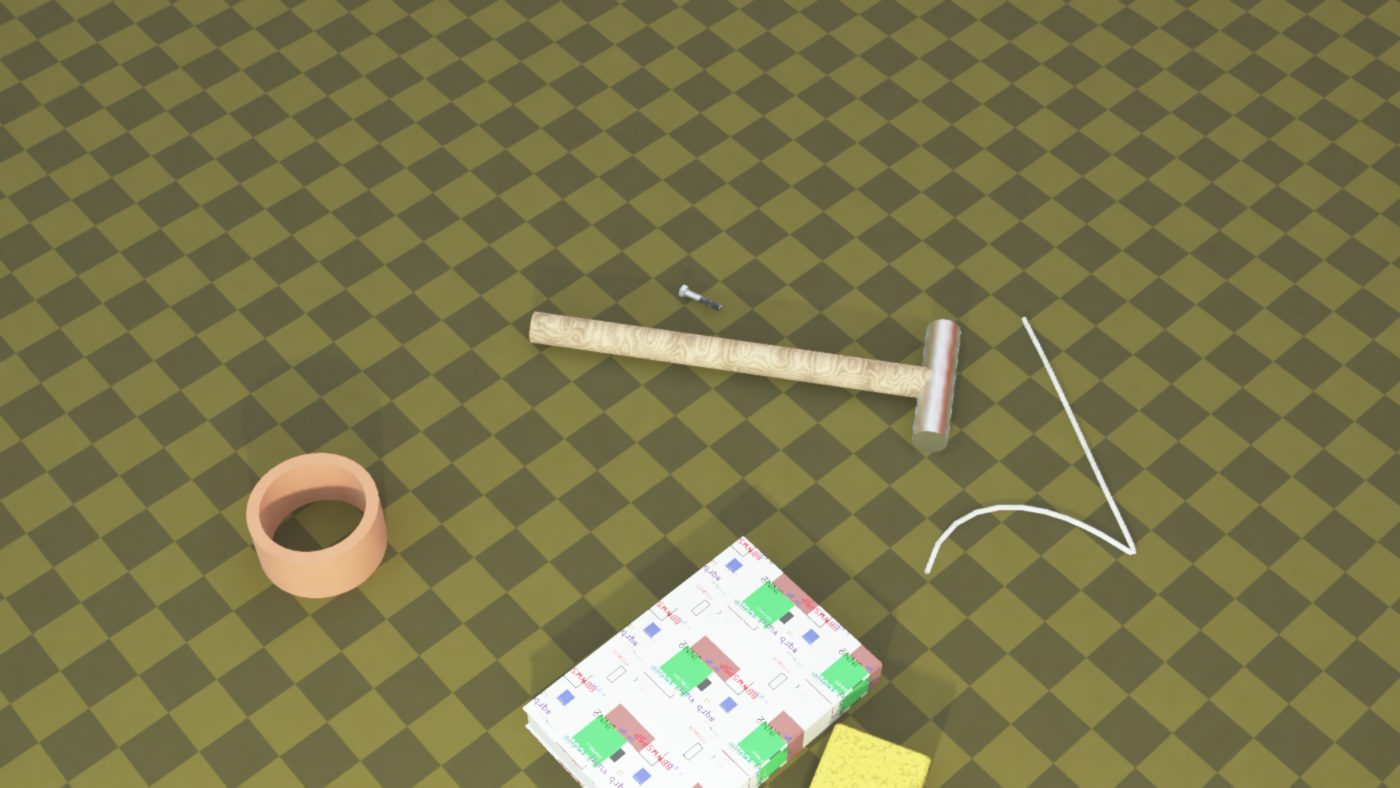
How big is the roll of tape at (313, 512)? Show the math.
Actual size ≈ 10.5 cm
Opposite edges: (295, 457), (340, 592)
Size in pixels = √((340 − 295)² + (592 − 457)²) = 142 px
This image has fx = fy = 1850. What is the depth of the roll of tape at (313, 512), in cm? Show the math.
Distance from the camera = focal length × actual size ÷ size in pixels = 1850 × 10.5 ÷ 142 = 136.8 cm
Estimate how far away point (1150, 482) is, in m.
1.391
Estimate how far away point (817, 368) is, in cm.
142.6
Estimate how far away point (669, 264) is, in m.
1.519
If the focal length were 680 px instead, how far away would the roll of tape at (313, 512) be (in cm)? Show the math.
Distance from the camera = focal length × actual size ÷ size in pixels = 680 × 10.5 ÷ 142 = 50.3 cm
